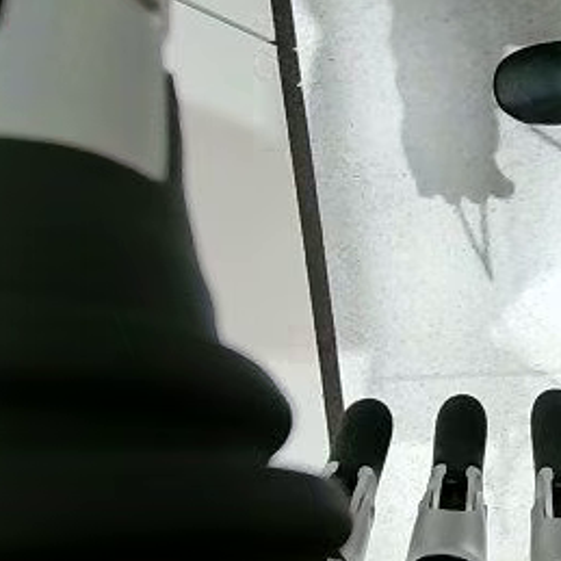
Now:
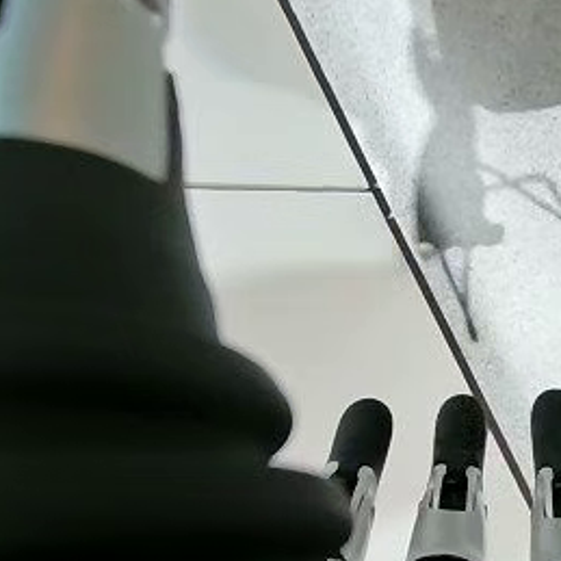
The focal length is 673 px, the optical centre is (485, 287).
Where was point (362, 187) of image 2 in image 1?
[268, 37]
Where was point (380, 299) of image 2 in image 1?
[233, 146]
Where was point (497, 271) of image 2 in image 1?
[381, 180]
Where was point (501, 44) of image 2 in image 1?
out of view
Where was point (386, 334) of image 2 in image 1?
[225, 180]
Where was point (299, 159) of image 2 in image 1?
out of view
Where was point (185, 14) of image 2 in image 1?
out of view
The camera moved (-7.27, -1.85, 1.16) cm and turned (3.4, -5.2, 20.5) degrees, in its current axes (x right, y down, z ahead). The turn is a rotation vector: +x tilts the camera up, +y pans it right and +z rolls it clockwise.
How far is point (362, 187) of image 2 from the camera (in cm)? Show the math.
In image 1: (268, 37)
Lens distortion: small
Without the rotation = (268, 37) rotated by (-3.4, 5.2, -20.5) degrees = (273, 164)
Parallax in x = 273 - 362 = -89 px
Pixels from centre = 273 - 485 = -212 px
Depth = (focal length · move right - pixels from centre · move ahead) / parallax = (673 · (-7.27) - (-212) · 1.16) / (-89) = (-4892.71 - (-245.92)) / (-89) = -4646.79 / (-89) = 52.2 cm
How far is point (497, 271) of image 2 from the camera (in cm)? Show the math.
In image 1: (381, 180)
Lens distortion: small
Without the rotation = (381, 180) rotated by (-3.4, 5.2, -20.5) degrees = (419, 252)
Parallax in x = 419 - 497 = -78 px
Pixels from centre = 419 - 485 = -66 px
Depth = (focal length · move right - pixels from centre · move ahead) / parallax = (673 · (-7.27) - (-66) · 1.16) / (-78) = (-4892.71 - (-76.56)) / (-78) = -4816.15 / (-78) = 61.7 cm
